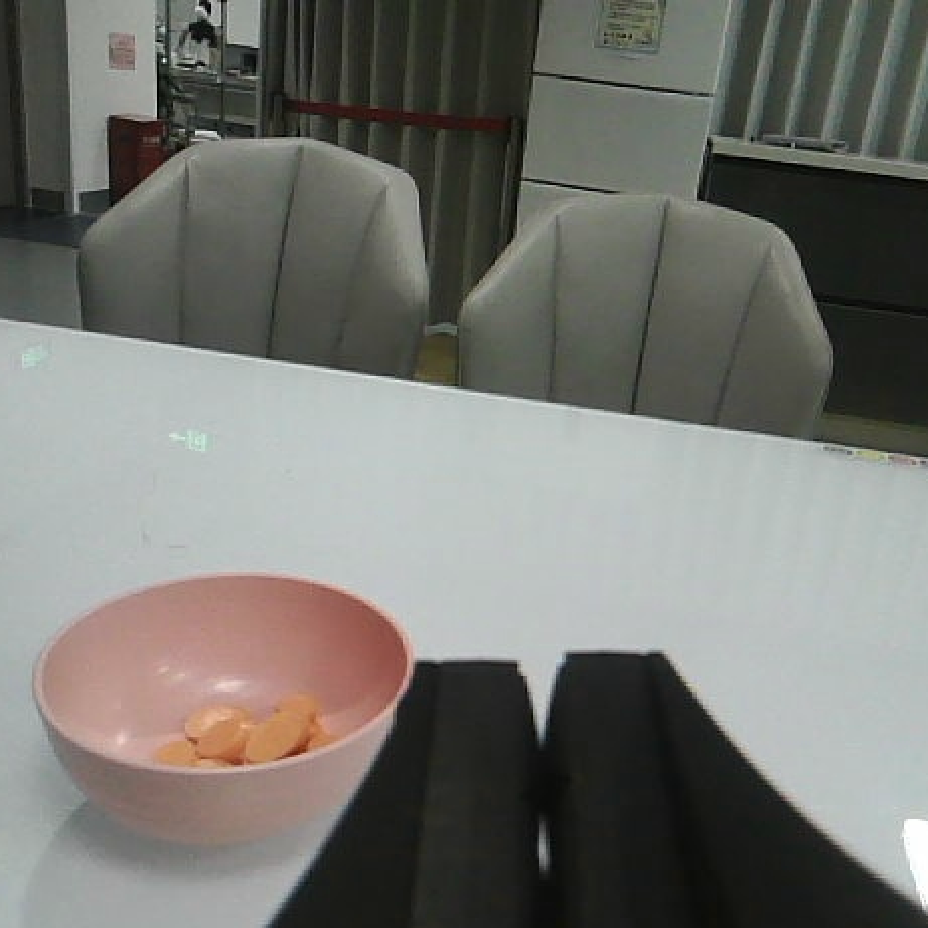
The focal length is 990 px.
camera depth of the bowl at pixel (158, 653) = 0.408m.
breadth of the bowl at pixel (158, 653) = 0.129m.
